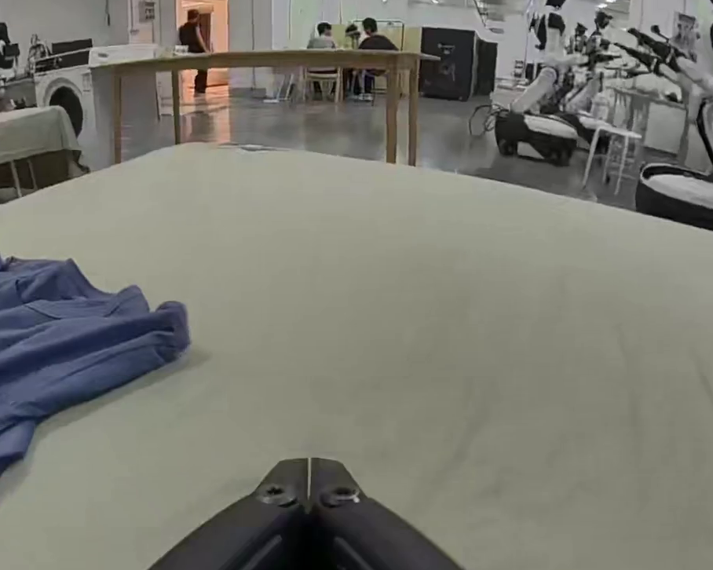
1. Estimate the distance that separates point 657,90 and point 39,414. In centimeters, please. Digits only.
411.6
2. Give me the depth of point 595,126. In centimeters, please. Digits only.
395.6
3. Is it point 482,370 or point 216,221 that's closer to the camera?
point 482,370
4. Work out how far point 265,407 is from the camera's viewpoint. In centimeters, please. Digits only.
31.5
5. Which one is closer to the lens, point 657,90 or point 27,432, in this image?
point 27,432
6. Give the depth of point 39,414 relative to the camera. In centimeters, please. Digits only.
27.0
